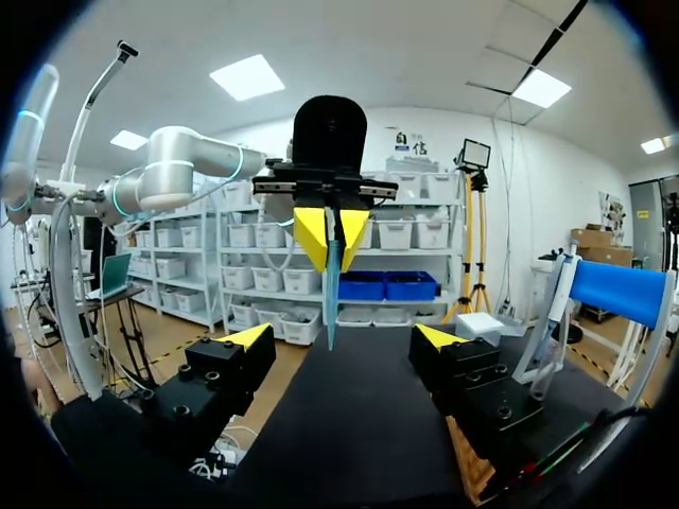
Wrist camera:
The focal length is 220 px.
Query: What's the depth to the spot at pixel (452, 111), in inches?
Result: 85.5 inches
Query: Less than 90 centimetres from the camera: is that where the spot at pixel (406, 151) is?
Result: nope
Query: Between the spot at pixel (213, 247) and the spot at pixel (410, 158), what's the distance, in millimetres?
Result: 2448 millimetres
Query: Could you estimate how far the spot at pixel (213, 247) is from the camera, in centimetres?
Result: 229.0 centimetres
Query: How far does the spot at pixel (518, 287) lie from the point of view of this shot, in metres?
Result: 2.110 metres
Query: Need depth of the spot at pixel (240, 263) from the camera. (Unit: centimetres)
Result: 255.7 centimetres
